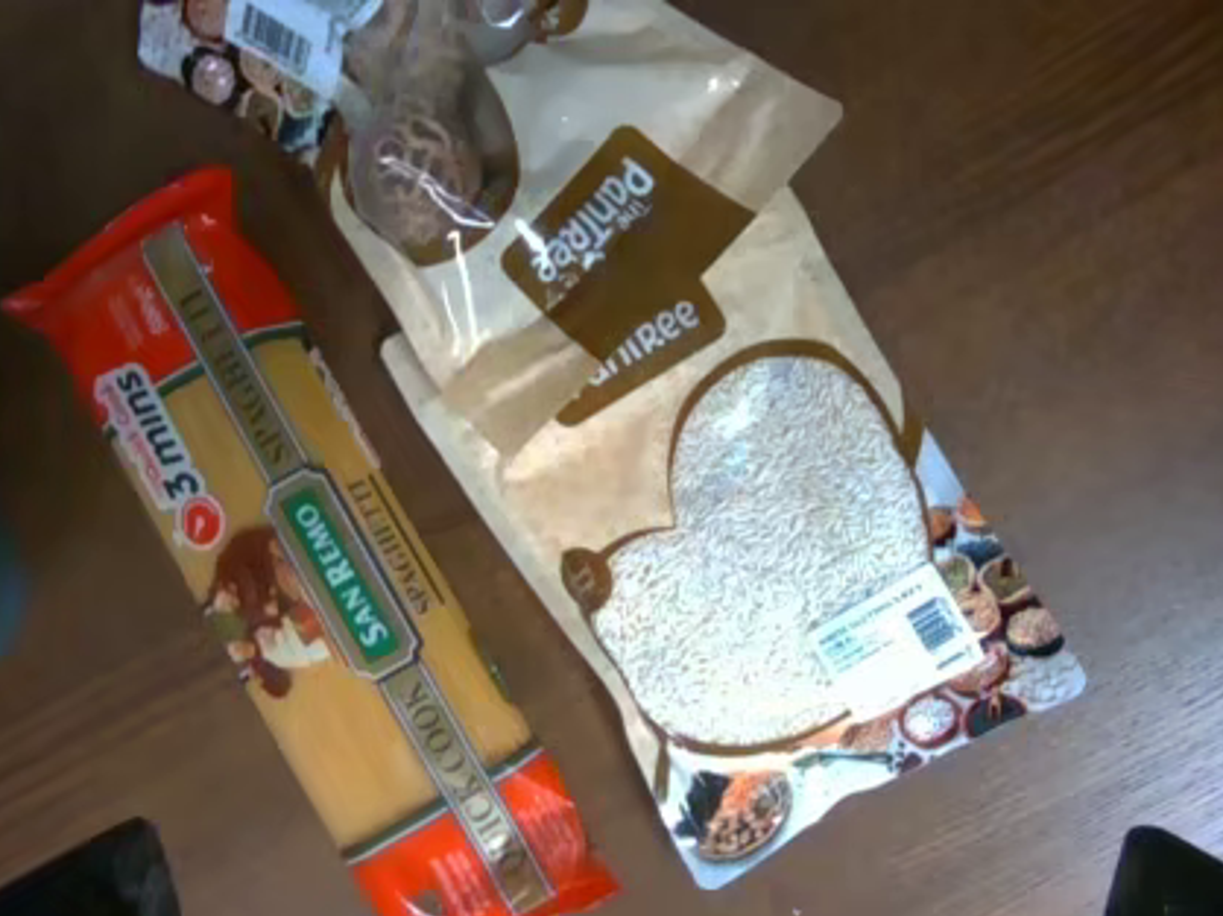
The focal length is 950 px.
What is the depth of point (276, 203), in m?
0.370
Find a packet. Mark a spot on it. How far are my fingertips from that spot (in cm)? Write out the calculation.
Where the fingertips would meet: at (642, 873), depth: about 9.5 cm
Packet: at (162, 308), depth: about 34.2 cm
Ahead = object depth - fingertip depth = 34.2 - 9.5 = 24.7 cm
Right of the fingertips: about -17.4 cm
Down from the fingertips: about -11.3 cm
Distance = sqrt(ahead^2 + right^2 + down^2) = sqrt(24.7^2 + (-17.4)^2 + (-11.3)^2) = 32.3 cm
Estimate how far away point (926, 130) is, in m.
0.339
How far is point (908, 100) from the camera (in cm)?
33.9
